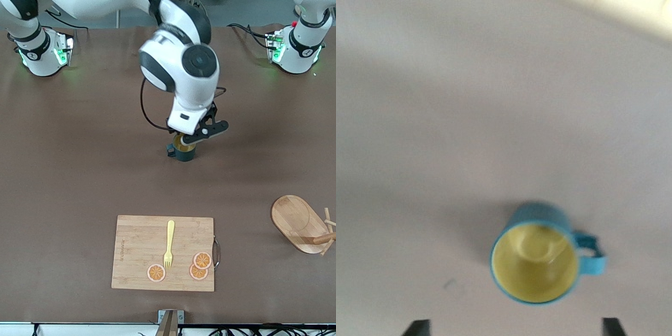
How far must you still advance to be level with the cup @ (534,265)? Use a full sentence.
The approach-axis offset between the TCP and the cup @ (534,265) is 22.0 cm.
